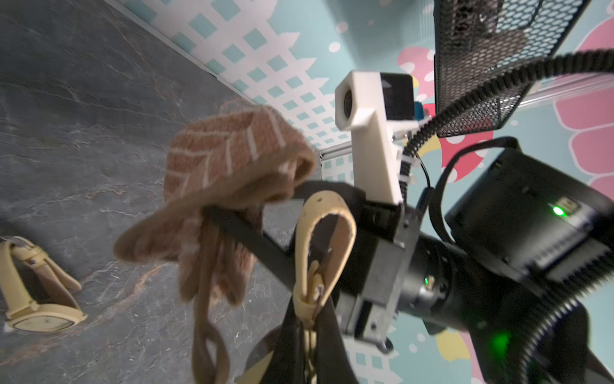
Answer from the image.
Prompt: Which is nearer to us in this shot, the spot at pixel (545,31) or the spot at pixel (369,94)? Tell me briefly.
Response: Looks like the spot at pixel (369,94).

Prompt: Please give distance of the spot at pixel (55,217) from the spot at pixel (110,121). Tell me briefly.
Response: Straight line: 10.5 cm.

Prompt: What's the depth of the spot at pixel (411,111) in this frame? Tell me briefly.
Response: I'd say 14.0 cm.

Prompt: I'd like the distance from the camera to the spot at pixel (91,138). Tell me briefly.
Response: The spot at pixel (91,138) sits about 21.9 cm away.

